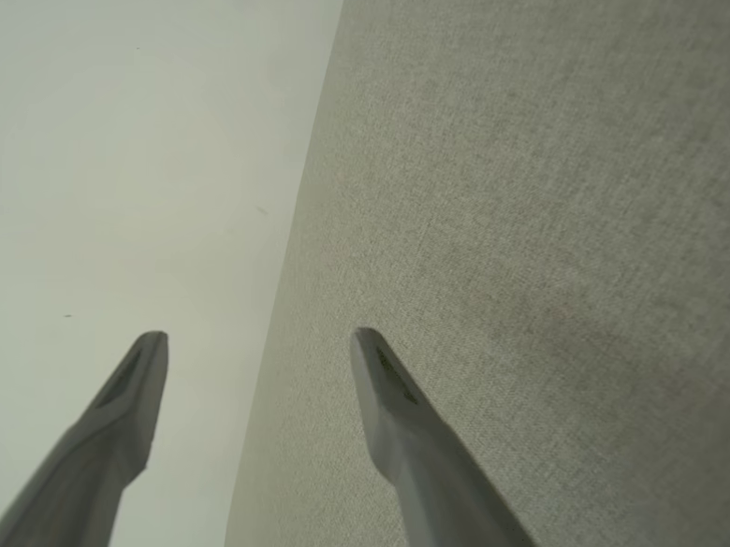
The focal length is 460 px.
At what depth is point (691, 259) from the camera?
0.123 metres

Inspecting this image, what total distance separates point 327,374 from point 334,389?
0.052 feet

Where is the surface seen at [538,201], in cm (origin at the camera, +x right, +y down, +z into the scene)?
(5.4, -2.2, 16.3)

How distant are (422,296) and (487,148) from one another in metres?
0.063

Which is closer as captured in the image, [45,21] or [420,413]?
[420,413]

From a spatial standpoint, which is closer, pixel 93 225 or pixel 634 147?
pixel 634 147

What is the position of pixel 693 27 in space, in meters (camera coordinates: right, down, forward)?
(0.078, -0.058, 0.129)

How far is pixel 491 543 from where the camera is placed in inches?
2.42

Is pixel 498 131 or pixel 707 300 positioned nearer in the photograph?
pixel 707 300

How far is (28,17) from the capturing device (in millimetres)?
454

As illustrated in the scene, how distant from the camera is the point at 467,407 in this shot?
0.582ft

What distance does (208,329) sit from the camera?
0.677m

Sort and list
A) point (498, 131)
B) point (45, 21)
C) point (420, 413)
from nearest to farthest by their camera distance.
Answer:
1. point (420, 413)
2. point (498, 131)
3. point (45, 21)

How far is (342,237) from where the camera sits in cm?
29.7

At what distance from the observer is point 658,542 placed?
0.120 m

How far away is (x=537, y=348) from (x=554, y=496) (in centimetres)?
4.5

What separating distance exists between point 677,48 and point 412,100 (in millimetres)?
122

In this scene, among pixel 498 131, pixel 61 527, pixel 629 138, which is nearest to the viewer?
pixel 61 527

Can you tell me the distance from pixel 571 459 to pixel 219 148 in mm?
537

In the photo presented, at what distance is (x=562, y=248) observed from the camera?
154 mm

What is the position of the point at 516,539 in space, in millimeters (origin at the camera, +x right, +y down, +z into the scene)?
(21, 36, 63)

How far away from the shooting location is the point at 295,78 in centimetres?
56.6

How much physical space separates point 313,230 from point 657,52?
246 mm
